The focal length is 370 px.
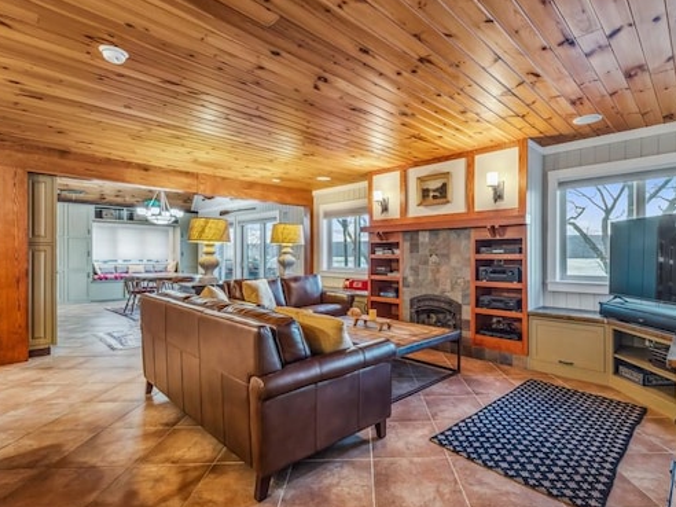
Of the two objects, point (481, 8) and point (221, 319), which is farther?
point (221, 319)

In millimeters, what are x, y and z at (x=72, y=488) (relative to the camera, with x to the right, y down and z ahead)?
(-1357, 1218, 2029)

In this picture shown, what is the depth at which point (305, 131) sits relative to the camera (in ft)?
12.2

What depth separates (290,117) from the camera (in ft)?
11.0

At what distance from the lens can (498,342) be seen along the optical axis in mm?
3911

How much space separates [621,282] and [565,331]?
2.24 feet

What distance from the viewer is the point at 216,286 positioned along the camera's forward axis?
4567mm

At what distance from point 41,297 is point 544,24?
18.5 ft

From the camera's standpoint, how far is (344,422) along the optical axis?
216cm

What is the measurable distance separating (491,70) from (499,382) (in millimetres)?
2665

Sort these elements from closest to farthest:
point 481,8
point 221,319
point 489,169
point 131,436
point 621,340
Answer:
point 481,8, point 221,319, point 131,436, point 621,340, point 489,169

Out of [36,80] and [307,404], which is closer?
[307,404]

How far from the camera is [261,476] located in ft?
6.03

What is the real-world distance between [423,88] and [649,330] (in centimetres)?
255

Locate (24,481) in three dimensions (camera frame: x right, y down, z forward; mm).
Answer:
(-1644, 1213, 2109)

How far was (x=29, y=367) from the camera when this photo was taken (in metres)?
4.26

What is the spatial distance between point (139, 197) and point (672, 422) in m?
10.7

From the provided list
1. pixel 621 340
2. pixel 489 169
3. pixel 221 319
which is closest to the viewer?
pixel 221 319

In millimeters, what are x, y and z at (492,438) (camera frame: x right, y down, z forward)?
(1024, 1223, 2301)

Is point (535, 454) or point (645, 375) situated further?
point (645, 375)

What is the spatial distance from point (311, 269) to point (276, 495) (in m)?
5.07

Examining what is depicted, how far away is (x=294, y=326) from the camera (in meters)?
2.06

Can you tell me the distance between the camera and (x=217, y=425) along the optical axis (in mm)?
2195
